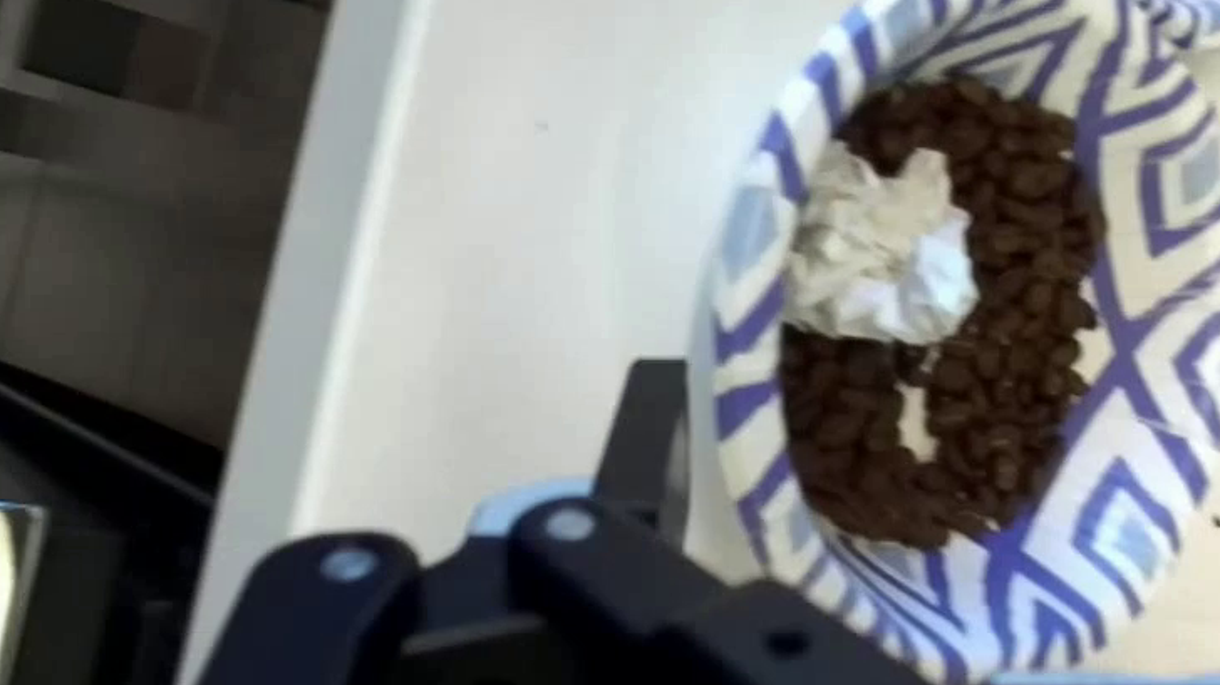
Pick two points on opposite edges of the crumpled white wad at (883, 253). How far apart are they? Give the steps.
Physical size: about 3.4 cm
Edge pixels: (875, 340), (892, 176)
Size in pixels = sqrt((892 - 875)^2 + (340 - 176)^2) = 165 px
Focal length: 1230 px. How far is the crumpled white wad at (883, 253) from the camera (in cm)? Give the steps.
Depth = focal length * physical size / size in pixels = 1230 * 3.4 / 165 = 25.3 cm
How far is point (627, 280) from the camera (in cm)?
23.0
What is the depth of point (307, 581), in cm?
10.4
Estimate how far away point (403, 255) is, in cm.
20.3
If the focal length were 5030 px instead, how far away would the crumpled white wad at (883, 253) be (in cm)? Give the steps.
Depth = focal length * physical size / size in pixels = 5030 * 3.4 / 165 = 103.6 cm
